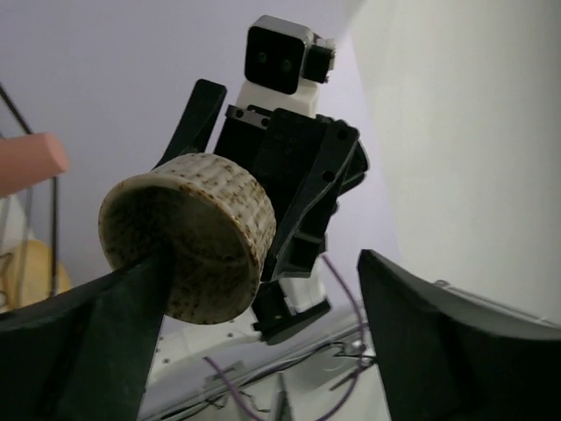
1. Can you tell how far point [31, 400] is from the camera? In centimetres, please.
The camera is 6.7 cm from point [31, 400].
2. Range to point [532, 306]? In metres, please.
The depth is 1.294 m.
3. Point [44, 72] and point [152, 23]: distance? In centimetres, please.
roughly 25.6 cm
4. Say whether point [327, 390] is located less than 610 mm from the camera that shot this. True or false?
False
